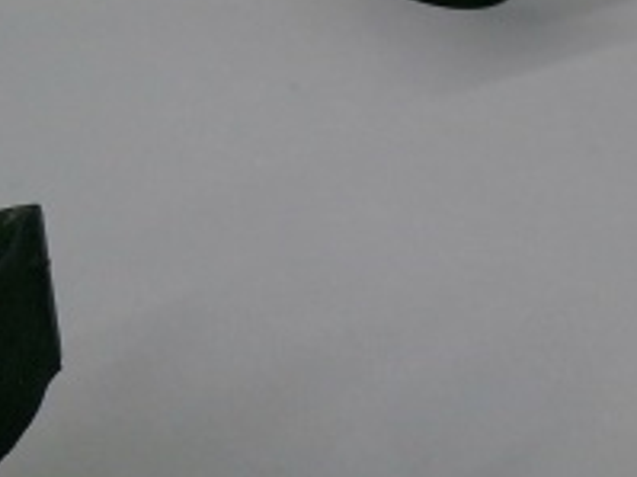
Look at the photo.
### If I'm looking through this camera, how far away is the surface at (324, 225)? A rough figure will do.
~21 centimetres

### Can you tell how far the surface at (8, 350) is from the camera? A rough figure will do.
~8 centimetres

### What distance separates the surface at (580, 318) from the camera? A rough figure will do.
~20 centimetres

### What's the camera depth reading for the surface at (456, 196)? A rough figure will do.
~22 centimetres

